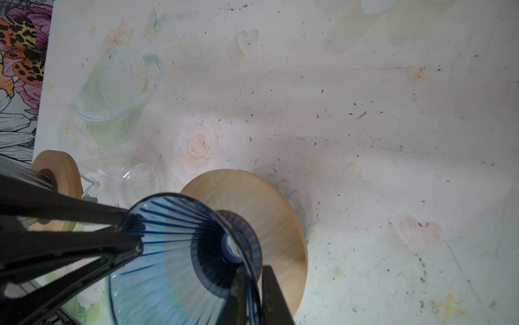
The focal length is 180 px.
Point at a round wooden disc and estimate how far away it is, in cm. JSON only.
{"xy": [231, 190], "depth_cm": 13.5}
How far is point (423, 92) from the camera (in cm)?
18.2
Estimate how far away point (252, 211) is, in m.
0.129
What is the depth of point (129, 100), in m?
0.346
